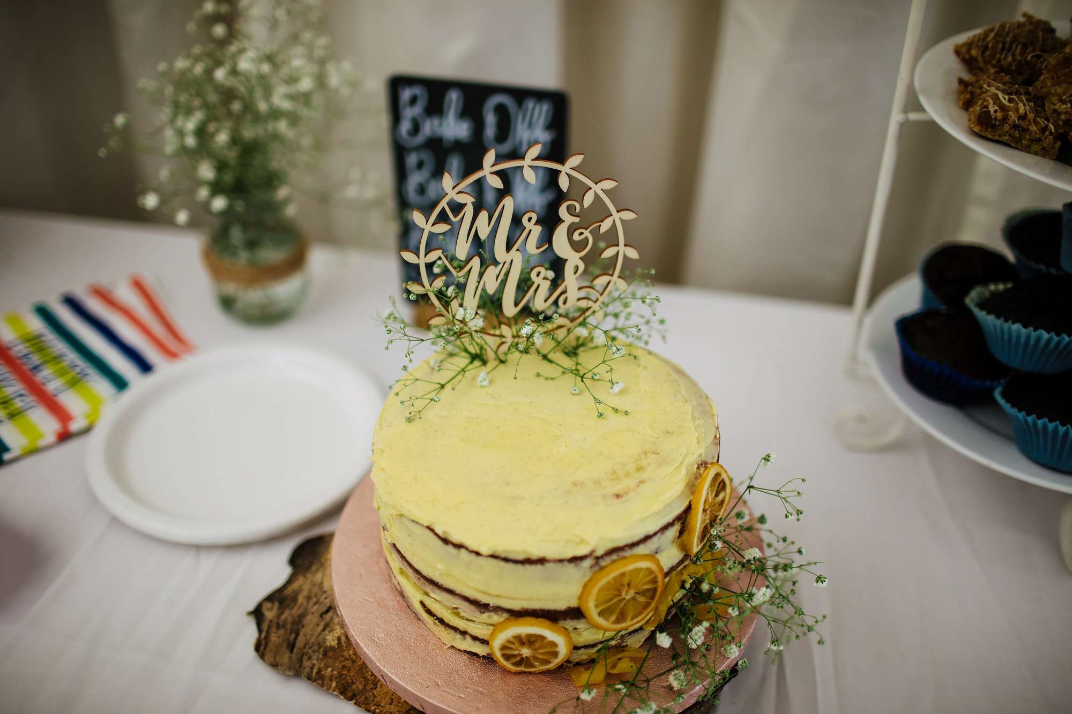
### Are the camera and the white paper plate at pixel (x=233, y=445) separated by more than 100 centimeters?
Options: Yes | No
No

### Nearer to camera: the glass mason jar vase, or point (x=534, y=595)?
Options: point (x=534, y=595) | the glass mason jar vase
point (x=534, y=595)

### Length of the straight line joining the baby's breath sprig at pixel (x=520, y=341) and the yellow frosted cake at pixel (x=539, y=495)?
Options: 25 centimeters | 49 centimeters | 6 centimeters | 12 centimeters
12 centimeters

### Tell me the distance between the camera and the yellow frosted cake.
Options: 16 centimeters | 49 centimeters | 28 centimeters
49 centimeters

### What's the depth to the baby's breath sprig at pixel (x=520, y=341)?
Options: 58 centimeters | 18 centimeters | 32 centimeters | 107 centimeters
58 centimeters

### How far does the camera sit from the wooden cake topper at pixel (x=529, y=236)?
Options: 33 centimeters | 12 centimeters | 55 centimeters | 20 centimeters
55 centimeters

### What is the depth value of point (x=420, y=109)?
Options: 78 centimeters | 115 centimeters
78 centimeters

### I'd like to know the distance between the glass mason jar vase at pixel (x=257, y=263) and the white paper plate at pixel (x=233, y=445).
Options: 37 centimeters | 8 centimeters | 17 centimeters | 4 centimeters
17 centimeters

